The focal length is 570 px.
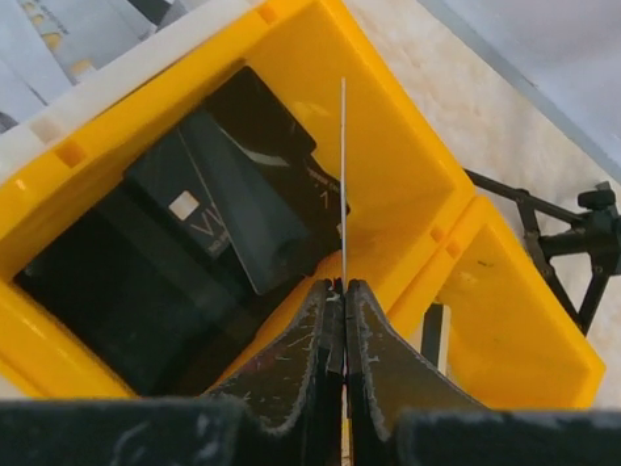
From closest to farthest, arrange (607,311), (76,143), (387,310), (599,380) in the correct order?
(76,143) → (387,310) → (599,380) → (607,311)

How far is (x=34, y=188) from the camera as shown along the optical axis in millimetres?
167

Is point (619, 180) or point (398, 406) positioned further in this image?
point (619, 180)

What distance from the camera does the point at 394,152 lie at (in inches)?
10.07

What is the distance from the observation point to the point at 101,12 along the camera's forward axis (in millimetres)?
238

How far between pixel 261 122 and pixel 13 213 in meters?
0.132

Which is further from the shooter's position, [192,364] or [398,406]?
[192,364]

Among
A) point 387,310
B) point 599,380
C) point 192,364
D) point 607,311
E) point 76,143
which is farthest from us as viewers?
point 607,311

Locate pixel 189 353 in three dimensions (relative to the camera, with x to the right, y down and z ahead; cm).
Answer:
(-5.1, 5.1, 24.8)

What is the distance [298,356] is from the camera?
0.303 ft

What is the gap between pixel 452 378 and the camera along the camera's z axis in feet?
1.046

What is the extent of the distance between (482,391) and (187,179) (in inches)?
7.71

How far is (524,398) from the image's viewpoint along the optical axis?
29.3cm

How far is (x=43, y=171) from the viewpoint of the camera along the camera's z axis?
0.168 meters

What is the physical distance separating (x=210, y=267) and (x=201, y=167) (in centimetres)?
4.5

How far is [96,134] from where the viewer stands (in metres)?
0.176

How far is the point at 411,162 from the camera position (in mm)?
253

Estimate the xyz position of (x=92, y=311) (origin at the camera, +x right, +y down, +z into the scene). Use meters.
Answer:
(-0.086, 0.031, 0.233)

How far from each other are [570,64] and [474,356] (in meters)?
0.236

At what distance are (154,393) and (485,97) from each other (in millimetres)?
283

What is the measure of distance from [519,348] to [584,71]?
234 millimetres

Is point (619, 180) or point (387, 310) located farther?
point (619, 180)

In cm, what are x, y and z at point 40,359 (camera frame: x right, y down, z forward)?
(-8.8, 4.1, 19.4)
